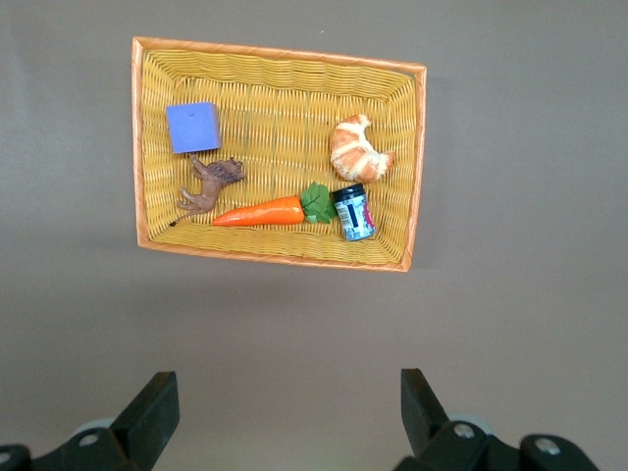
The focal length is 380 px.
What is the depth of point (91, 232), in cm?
59.3
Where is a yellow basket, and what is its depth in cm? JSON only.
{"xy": [282, 100], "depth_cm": 56.6}
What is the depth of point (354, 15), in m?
0.550
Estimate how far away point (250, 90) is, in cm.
56.4
